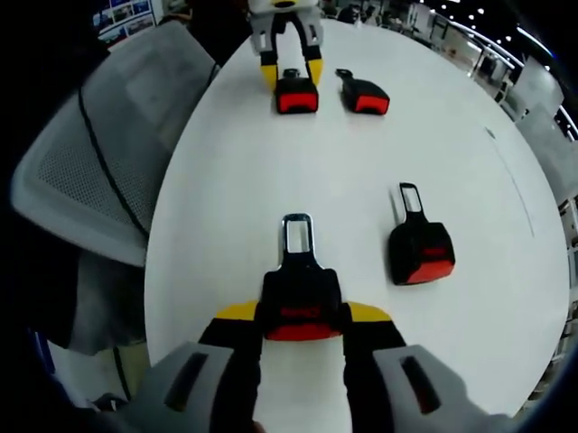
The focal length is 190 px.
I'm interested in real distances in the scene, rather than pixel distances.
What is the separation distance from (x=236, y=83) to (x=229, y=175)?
215 mm

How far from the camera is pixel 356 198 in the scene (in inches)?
6.16

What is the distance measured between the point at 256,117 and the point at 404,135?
0.18m

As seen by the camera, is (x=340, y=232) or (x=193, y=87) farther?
(x=193, y=87)

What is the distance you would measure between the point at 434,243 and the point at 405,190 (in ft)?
0.22

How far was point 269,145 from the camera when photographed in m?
0.18

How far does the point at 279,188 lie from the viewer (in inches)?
6.37

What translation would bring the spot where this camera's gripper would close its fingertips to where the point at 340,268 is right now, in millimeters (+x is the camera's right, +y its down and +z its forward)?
(28, -27, 9)

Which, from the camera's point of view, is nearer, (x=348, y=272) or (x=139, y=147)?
(x=348, y=272)

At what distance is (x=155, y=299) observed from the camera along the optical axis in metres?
0.12

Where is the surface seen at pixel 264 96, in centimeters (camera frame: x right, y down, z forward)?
(-4.4, -17.5, 22.6)

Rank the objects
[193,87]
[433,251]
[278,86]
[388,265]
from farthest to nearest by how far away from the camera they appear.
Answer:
[193,87] → [278,86] → [388,265] → [433,251]

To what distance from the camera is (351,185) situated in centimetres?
16.2

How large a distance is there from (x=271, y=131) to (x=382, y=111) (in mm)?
143

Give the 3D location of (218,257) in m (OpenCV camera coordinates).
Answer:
(-0.061, 0.029, 0.139)

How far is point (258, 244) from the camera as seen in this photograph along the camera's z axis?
143 mm

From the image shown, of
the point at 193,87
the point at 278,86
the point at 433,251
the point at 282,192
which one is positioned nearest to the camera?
the point at 433,251

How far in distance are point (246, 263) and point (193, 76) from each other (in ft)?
1.24

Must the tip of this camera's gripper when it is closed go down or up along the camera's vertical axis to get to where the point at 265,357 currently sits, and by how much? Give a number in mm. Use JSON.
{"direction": "down", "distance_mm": 35}

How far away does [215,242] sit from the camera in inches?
5.68

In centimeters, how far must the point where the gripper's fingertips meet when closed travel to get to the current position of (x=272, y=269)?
3.5

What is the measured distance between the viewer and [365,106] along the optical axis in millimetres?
193

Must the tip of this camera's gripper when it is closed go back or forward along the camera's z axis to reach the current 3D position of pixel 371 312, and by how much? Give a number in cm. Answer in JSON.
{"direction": "back", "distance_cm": 3.9}

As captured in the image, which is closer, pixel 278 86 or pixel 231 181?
pixel 231 181

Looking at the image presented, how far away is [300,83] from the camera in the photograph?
7.44 inches

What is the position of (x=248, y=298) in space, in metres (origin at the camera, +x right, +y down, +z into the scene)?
(-0.034, 0.056, 0.127)

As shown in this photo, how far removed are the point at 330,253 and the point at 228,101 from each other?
251 millimetres
